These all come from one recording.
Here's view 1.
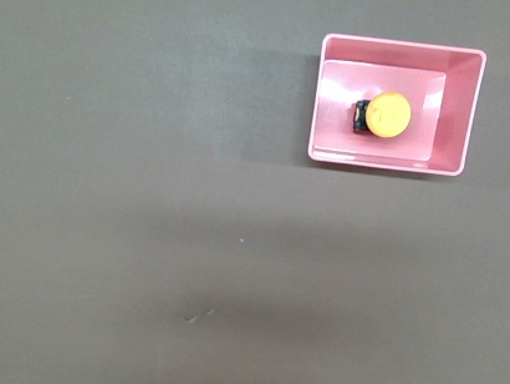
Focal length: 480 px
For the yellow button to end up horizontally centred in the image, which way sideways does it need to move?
left
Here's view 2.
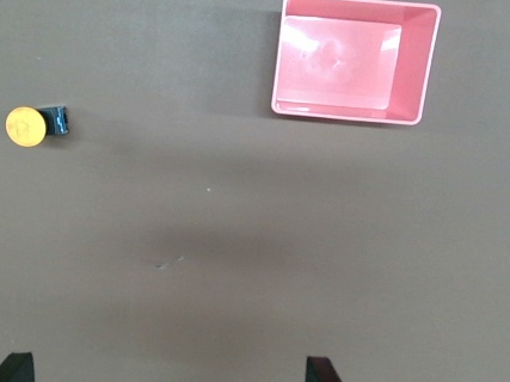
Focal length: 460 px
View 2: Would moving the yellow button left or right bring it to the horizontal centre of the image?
right
